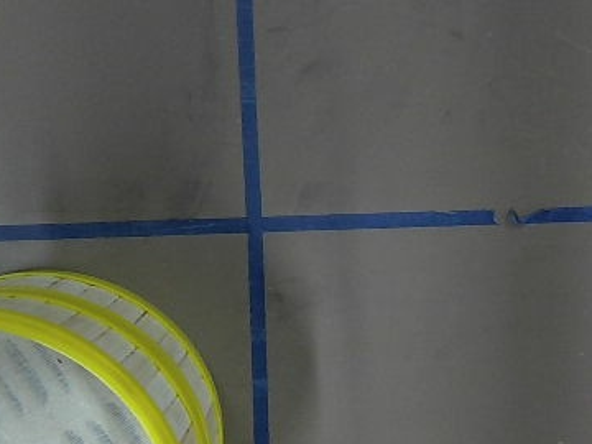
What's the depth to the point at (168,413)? 39 cm.
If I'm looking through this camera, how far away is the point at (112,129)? 48 cm.
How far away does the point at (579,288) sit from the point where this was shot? 48 cm.
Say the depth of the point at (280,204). 48 cm.
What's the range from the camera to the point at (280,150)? 48 cm.
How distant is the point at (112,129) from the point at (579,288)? 31 cm.
